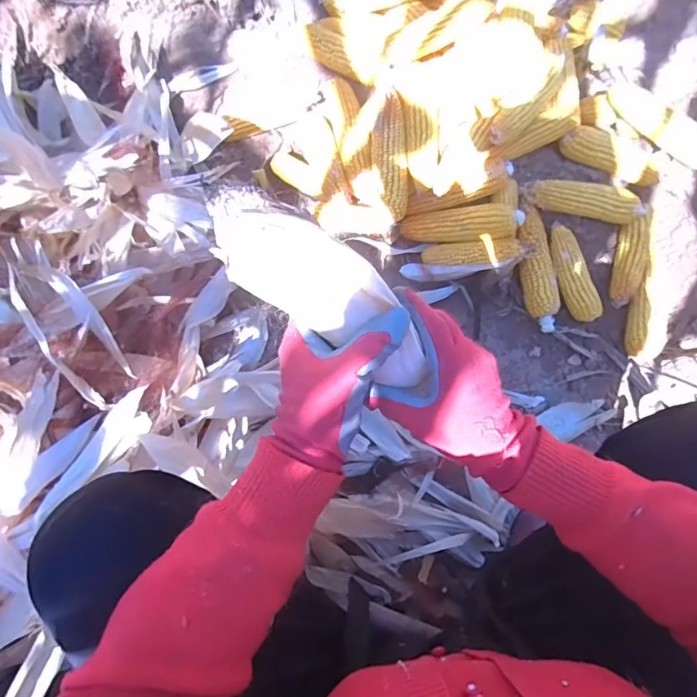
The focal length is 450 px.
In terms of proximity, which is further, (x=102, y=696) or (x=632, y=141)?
(x=632, y=141)

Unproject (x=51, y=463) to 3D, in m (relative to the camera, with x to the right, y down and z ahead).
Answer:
(-0.372, 0.145, 0.571)

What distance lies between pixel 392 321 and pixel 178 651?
23.4cm

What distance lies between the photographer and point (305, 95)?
79.9 centimetres

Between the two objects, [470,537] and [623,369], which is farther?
[623,369]

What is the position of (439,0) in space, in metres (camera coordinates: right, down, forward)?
(0.162, -0.621, 0.812)

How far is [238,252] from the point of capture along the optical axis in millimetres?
271

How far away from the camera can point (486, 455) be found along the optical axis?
32.6cm

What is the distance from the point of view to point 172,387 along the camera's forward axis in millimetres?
638

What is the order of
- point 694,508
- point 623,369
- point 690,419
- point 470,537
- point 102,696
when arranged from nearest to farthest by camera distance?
point 102,696
point 694,508
point 690,419
point 470,537
point 623,369

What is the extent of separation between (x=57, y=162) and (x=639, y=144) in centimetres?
96.2

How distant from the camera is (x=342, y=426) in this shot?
30.6 centimetres

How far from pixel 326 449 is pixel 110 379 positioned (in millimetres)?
437

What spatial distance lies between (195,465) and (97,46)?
2.687 ft

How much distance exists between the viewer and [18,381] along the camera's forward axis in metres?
0.582

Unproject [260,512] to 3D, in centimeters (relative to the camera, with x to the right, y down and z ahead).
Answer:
(-5.6, 10.5, 29.3)

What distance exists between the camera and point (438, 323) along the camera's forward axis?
1.093ft

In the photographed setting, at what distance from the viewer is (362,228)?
812 mm

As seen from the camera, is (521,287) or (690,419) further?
(521,287)

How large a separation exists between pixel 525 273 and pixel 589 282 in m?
0.101

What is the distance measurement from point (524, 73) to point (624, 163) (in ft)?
0.857

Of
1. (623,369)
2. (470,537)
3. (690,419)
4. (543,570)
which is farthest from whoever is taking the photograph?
(623,369)

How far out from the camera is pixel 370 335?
29.0cm
